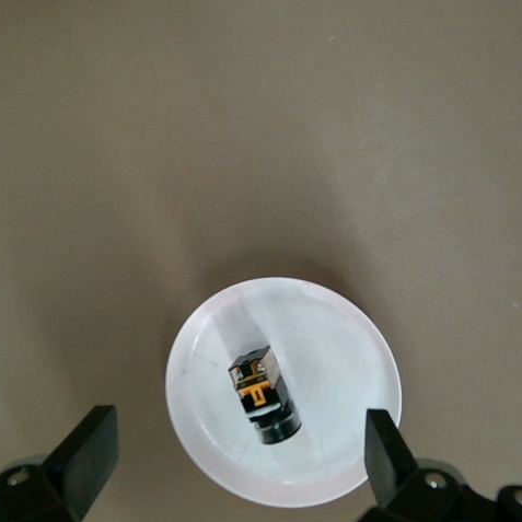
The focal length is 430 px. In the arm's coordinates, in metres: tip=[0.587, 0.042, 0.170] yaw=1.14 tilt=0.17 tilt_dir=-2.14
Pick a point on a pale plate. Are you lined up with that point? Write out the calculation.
Pale plate: pixel (331, 329)
Going straight down, the gripper lands at: (292, 321)
Offset right in the picture ≈ 0.030 m
Offset up in the picture ≈ -0.006 m
Picture right, in the arm's axes = (cos(yaw), sin(yaw)) = (cos(1.14), sin(1.14)) = (0.418, 0.909)
Picture up, in the arm's axes = (-sin(yaw), cos(yaw)) = (-0.909, 0.418)
Move = offset right · picture right + offset up · picture up = 0.030 · (0.418, 0.909) + (-0.006) · (-0.909, 0.418) = (0.018, 0.025) m
Goal = tip + move = (0.587, 0.042) + (0.018, 0.025) = (0.605, 0.067) m
Distance to move = √(0.018² + 0.025²) = 0.031 m
Lined up (within 0.02 m)? 0.031 ≥ 0.02, so no
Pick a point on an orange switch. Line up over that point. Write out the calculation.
Orange switch: pixel (267, 397)
Going straight down, the gripper lands at: (292, 321)
Offset right in the picture ≈ -0.015 m
Offset up in the picture ≈ -0.050 m
Picture right, in the arm's axes = (cos(yaw), sin(yaw)) = (cos(1.14), sin(1.14)) = (0.418, 0.909)
Picture up, in the arm's axes = (-sin(yaw), cos(yaw)) = (-0.909, 0.418)
Move = offset right · picture right + offset up · picture up = -0.015 · (0.418, 0.909) + (-0.050) · (-0.909, 0.418) = (0.039, -0.035) m
Goal = tip + move = (0.587, 0.042) + (0.039, -0.035) = (0.626, 0.007) m
Distance to move = √(0.039² + (-0.035)²) = 0.052 m
Lined up before the move (within 0.02 m)? 0.052 ≥ 0.02, so no
